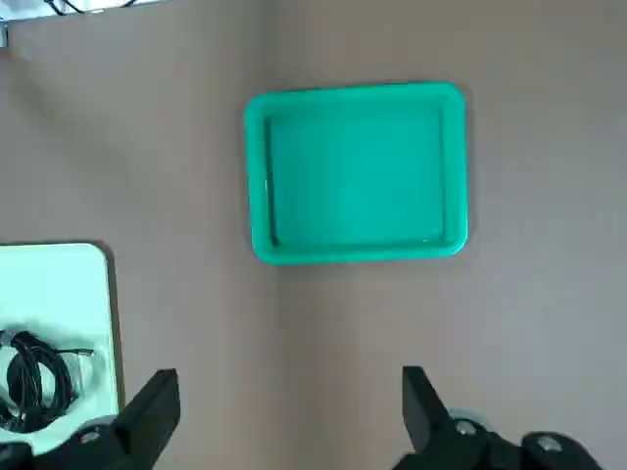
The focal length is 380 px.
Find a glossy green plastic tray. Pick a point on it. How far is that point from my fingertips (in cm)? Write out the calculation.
Where the fingertips would meet: pixel (294, 369), depth: about 15.6 cm
Glossy green plastic tray: pixel (358, 168), depth: about 60.7 cm
Ahead = object depth - fingertip depth = 60.7 - 15.6 = 45.1 cm
Right of the fingertips: about 7.8 cm
Down from the fingertips: about -16.3 cm
Straight-line distance = sqrt(ahead^2 + right^2 + down^2) = sqrt(45.1^2 + 7.8^2 + (-16.3)^2) = 48.6 cm
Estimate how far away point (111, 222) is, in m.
0.636
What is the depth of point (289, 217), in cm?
61.8
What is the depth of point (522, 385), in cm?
61.8
